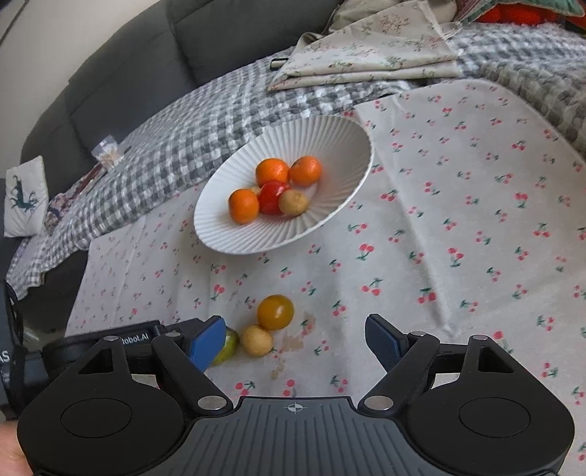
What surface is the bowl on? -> It's on a pale cloth with a small pink and green floral print.
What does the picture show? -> A black gripper is near some small round fruit-like objects on a floral cloth, with a white bowl holding more of them and a dark sofa behind.
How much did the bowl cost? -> I can't tell the bowl's price from a photo.
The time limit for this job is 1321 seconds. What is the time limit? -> 1321 seconds
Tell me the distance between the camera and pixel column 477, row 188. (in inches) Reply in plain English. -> The distance between the camera and pixel column 477, row 188 comes out to 8.6 inches.
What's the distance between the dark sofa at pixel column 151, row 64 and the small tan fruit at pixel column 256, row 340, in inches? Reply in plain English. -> The small tan fruit at pixel column 256, row 340 lies at a distance from the dark sofa at pixel column 151, row 64 of about 39.1 inches.
